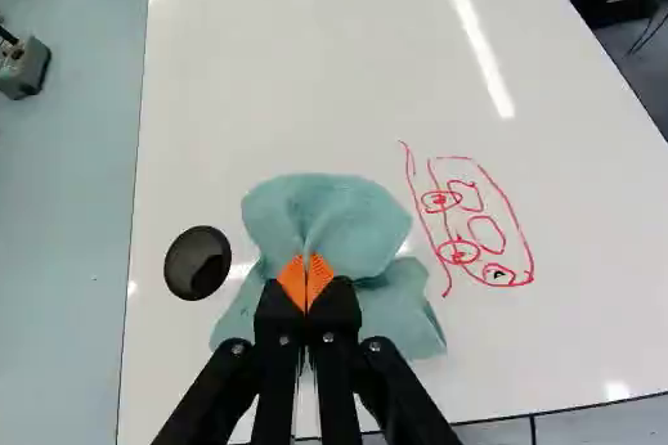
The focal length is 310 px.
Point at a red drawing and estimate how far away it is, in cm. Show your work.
Location: (467, 216)
Endpoints: (423, 226), (507, 199)
Size in pixels = √((507 - 423)² + (226 - 199)²) = 88 px
Physical size ≈ 8.1 cm
Distance = focal length · physical size / size in pixels = 310 · 8.1 / 88 = 28.5 cm
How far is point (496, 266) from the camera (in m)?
0.272
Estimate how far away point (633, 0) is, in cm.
109.0
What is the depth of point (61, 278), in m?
1.377
